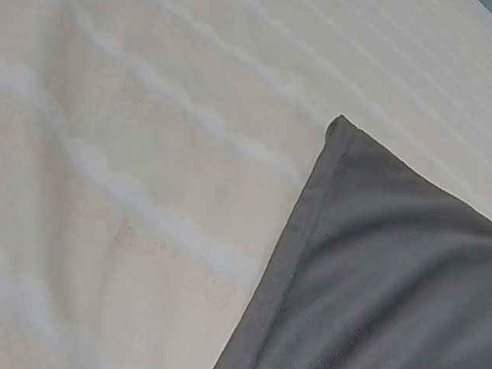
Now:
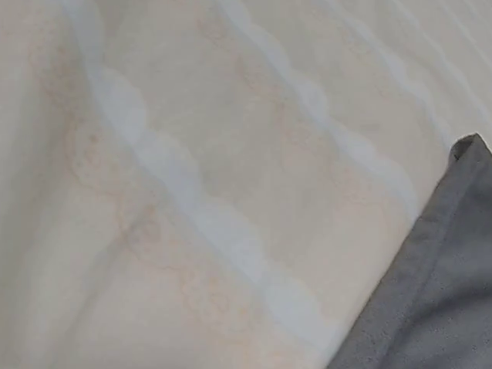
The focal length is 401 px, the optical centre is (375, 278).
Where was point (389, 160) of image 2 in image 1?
[276, 151]
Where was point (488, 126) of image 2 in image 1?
[359, 102]
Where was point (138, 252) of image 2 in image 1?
[126, 246]
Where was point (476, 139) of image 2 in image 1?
[342, 119]
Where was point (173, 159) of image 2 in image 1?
[132, 187]
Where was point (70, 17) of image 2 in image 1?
[37, 108]
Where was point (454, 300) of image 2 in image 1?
[339, 237]
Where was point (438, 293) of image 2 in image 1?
[326, 234]
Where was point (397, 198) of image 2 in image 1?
[287, 177]
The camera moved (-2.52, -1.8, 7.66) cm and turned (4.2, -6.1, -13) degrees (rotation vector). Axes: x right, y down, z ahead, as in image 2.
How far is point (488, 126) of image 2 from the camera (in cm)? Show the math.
In image 1: (359, 102)
Lens distortion: too large to triangulate
Depth by eye ≈ 27.2 cm
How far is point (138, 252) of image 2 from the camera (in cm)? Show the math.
In image 1: (126, 246)
Lens distortion: too large to triangulate
Depth by eye ≈ 10.0 cm
